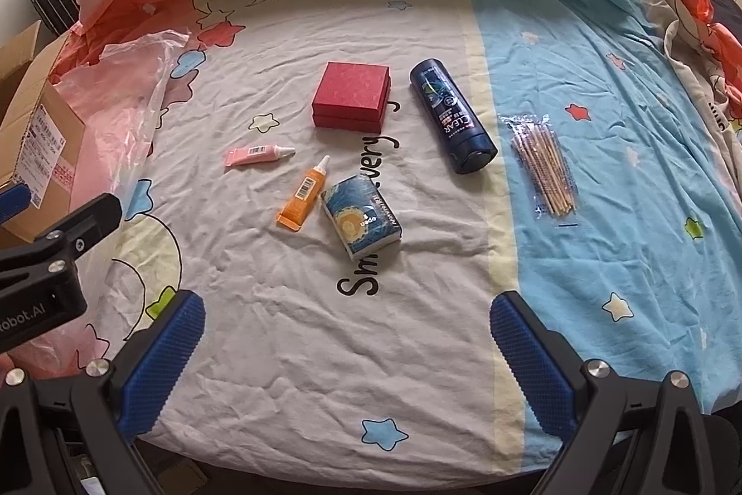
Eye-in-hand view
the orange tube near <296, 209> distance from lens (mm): 305
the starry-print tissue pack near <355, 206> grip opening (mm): 46
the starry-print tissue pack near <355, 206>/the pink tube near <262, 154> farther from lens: pink tube
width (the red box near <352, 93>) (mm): 72
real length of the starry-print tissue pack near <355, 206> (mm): 66
